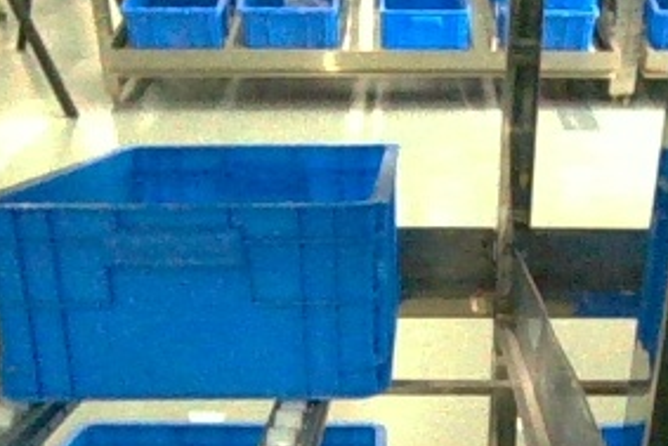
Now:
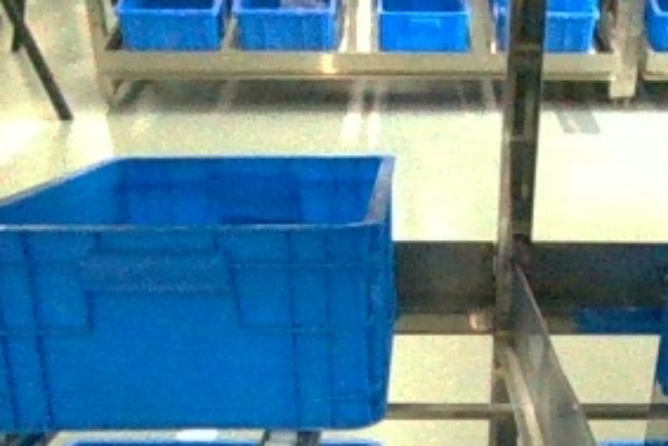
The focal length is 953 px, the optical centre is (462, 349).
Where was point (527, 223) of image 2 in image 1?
[526, 210]
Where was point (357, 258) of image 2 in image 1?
[364, 235]
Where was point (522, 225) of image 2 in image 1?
[521, 212]
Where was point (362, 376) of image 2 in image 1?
[368, 348]
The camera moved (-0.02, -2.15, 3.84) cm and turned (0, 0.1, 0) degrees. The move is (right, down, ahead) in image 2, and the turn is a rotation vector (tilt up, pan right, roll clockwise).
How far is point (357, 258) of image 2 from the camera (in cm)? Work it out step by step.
Same point in image 1: (364, 235)
Lens distortion: small
With the camera's turn undone = (364, 235) rotated by (0, -0.1, 0) degrees = (362, 235)
Parallax in y = 235 - 258 = -23 px
Pixels from centre = 235 - 349 = -114 px
Depth = (focal length · move down - pixels from centre · move ahead) / parallax = (953 · (-2.15) - (-114) · 3.84) / (-23) = (-2048.95 - (-437.76)) / (-23) = -1611.19 / (-23) = 70.1 cm
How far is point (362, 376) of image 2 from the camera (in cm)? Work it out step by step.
Same point in image 1: (368, 348)
Lens distortion: small
With the camera's turn undone = (368, 348) rotated by (0, -0.1, 0) degrees = (366, 348)
Parallax in y = 348 - 376 = -28 px
Pixels from centre = 348 - 349 = -1 px
Depth = (focal length · move down - pixels from centre · move ahead) / parallax = (953 · (-2.15) - (-1) · 3.84) / (-28) = (-2048.95 - (-3.84)) / (-28) = -2045.11 / (-28) = 73.0 cm
